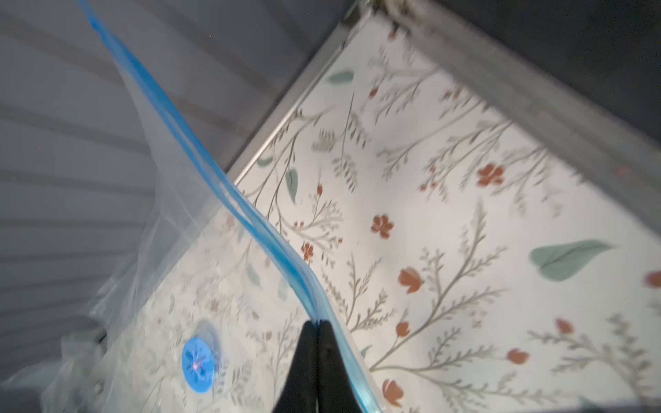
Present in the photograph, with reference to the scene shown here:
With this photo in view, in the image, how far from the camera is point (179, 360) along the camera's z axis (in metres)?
0.286

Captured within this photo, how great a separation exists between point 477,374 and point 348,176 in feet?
0.478

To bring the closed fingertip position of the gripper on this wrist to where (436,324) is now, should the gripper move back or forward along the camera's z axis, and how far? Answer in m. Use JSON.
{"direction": "forward", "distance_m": 0.055}

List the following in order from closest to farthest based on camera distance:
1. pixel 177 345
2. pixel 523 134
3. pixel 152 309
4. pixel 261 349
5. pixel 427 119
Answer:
1. pixel 523 134
2. pixel 427 119
3. pixel 261 349
4. pixel 177 345
5. pixel 152 309

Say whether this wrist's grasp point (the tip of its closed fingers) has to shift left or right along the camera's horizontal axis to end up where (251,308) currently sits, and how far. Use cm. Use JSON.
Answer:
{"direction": "left", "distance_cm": 6.9}

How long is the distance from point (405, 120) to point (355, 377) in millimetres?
182

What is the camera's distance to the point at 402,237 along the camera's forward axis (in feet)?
0.545

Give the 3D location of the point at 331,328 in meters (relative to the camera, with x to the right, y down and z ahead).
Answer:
(0.004, 0.044, 0.087)

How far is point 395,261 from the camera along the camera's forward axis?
167mm

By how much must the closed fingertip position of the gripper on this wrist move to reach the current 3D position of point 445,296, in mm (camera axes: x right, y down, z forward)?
(80, 5, 54)

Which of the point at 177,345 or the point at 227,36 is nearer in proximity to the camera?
the point at 227,36

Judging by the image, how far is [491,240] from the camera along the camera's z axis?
140 millimetres

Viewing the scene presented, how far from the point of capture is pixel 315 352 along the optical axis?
0.075 meters

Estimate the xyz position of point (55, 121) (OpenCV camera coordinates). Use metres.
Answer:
(-0.198, -0.057, 0.173)

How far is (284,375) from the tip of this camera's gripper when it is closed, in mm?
148

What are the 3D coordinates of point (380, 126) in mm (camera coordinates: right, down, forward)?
(47, -56, 182)

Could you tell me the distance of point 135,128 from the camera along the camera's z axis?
8.18 inches

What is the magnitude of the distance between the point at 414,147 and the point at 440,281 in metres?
0.088

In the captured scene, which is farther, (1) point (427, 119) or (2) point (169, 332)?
(2) point (169, 332)

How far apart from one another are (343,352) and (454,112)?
178mm

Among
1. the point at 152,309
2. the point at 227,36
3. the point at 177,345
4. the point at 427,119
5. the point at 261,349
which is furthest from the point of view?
the point at 152,309

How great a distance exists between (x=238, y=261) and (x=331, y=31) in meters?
0.242

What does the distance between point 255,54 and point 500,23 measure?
194 millimetres

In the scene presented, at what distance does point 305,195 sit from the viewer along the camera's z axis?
0.213 meters

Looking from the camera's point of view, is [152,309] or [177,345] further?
[152,309]

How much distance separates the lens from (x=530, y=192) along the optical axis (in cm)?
13.3

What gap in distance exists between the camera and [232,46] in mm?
200
